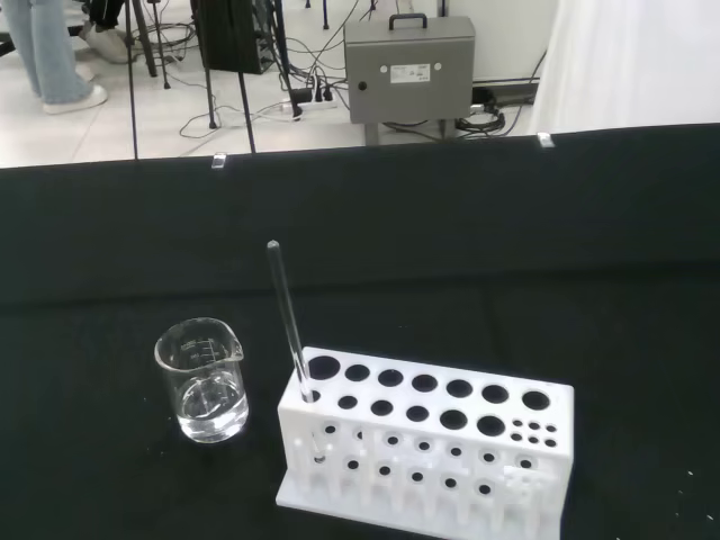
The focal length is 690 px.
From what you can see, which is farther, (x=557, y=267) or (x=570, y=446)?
(x=557, y=267)

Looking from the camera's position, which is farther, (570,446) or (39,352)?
(39,352)

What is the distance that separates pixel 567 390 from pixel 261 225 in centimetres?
49.0

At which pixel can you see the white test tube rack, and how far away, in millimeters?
(429, 446), 546 millimeters

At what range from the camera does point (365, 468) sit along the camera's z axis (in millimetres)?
583

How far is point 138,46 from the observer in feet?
11.394

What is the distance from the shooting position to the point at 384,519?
0.560 meters

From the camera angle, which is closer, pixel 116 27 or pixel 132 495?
pixel 132 495

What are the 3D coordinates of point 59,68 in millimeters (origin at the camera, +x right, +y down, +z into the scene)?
(-1279, -857, 2919)

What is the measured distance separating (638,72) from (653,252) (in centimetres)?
87.1

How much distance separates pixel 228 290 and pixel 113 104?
2503 mm

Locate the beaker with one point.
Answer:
[204,379]

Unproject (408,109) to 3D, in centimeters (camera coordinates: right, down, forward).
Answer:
(16.8, -59.9, 254.5)

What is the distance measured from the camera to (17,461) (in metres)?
0.626

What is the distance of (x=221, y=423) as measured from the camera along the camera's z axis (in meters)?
0.625

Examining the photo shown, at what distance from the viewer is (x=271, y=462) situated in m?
0.614

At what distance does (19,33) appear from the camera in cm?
281.8

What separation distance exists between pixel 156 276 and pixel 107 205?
0.194 meters

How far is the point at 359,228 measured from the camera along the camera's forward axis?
2.927 feet
